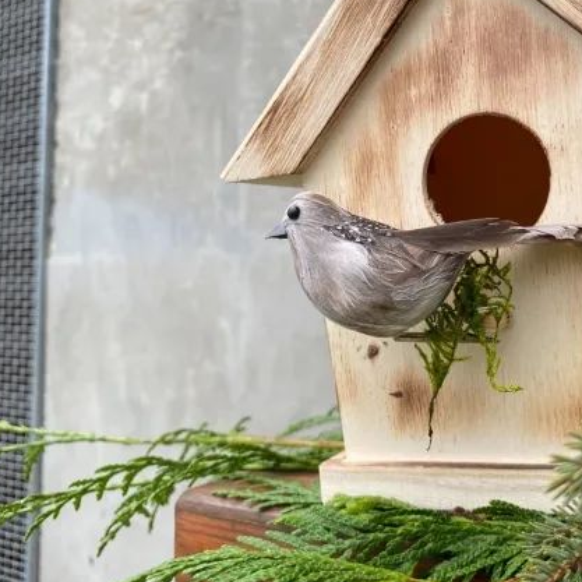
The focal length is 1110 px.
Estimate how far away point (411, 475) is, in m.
0.399
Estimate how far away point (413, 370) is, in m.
0.406
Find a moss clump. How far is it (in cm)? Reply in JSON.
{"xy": [468, 325], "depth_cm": 38.6}
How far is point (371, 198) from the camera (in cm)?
41.3
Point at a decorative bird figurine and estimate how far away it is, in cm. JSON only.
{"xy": [413, 260], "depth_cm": 36.2}
